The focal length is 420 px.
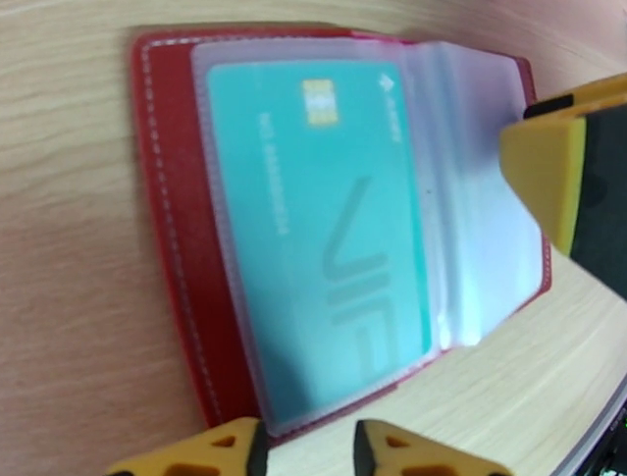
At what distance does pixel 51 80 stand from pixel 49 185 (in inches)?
0.92

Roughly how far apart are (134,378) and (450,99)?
0.115 m

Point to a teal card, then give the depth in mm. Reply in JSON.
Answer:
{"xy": [321, 220], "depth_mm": 97}

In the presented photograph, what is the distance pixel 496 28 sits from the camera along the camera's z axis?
14.5 centimetres

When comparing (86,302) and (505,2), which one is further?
(505,2)

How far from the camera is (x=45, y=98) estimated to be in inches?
2.79

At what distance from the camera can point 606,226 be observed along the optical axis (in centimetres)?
7.9

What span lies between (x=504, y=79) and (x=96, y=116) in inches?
5.19

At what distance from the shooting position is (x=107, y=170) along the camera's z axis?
80mm

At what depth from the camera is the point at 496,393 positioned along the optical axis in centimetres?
16.0

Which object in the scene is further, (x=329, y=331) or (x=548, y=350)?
(x=548, y=350)

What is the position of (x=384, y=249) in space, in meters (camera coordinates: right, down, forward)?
(0.019, 0.003, 0.108)

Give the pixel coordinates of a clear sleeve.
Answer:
[483,209]

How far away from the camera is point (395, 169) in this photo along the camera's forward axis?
0.108m

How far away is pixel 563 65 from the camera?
18.0cm

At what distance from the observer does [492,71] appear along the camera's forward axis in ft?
0.409

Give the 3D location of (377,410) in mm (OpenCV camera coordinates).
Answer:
(21, 56, 124)

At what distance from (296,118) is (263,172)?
1.5cm

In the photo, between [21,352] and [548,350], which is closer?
[21,352]
